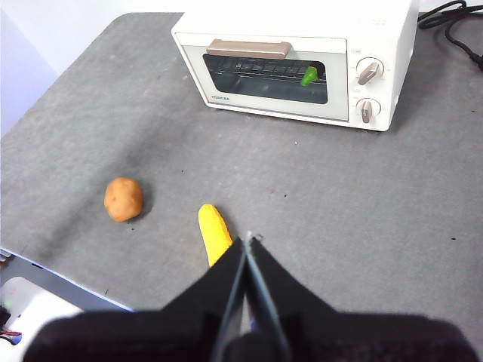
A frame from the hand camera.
Is the potato's width under 0.1 m?
A) Yes
B) No
A) Yes

